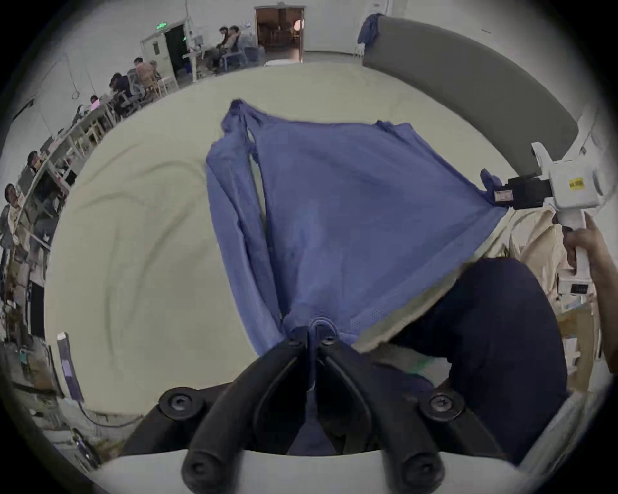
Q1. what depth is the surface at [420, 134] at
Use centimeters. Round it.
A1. about 41cm

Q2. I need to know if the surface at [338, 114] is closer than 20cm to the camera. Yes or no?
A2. no

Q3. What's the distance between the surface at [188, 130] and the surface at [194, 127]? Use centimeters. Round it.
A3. about 2cm

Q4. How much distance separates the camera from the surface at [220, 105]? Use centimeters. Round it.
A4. about 45cm

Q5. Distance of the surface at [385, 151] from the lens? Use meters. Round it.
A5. about 0.34m

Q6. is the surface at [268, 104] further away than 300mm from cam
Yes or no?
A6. yes

